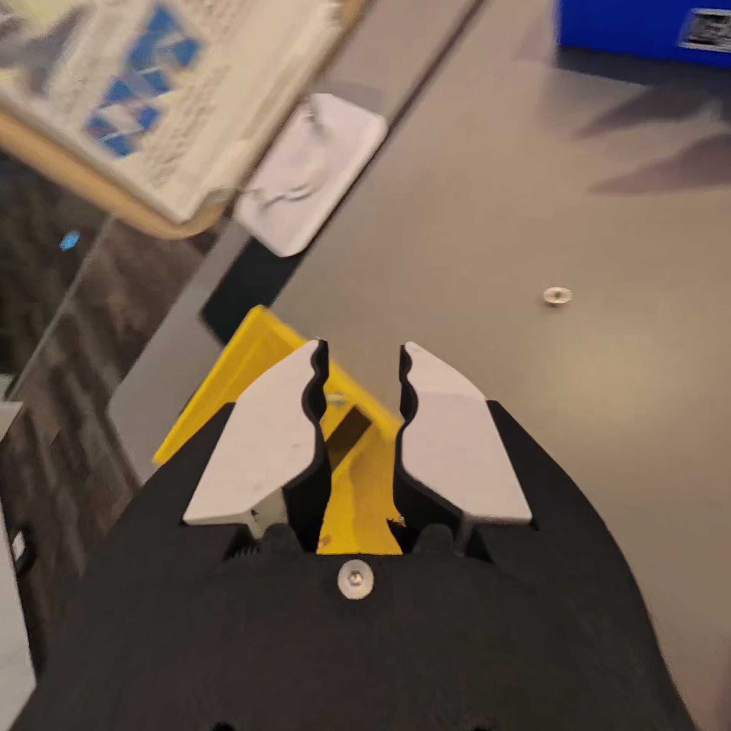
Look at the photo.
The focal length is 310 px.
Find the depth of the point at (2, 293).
2854 mm
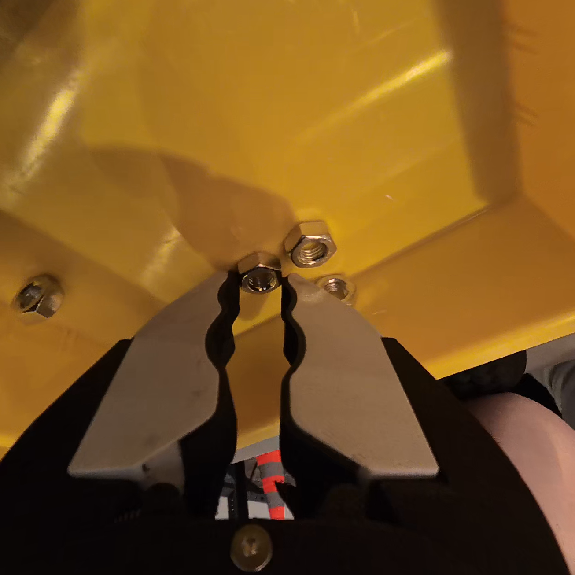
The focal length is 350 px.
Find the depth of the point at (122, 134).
95 mm
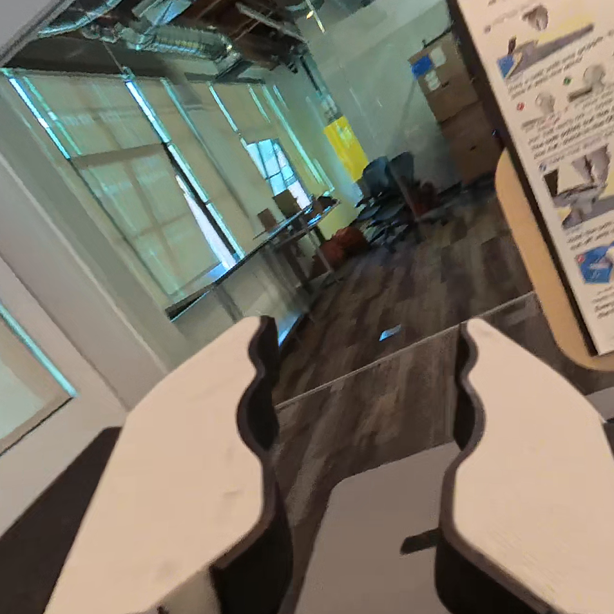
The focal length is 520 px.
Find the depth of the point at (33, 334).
3241 mm
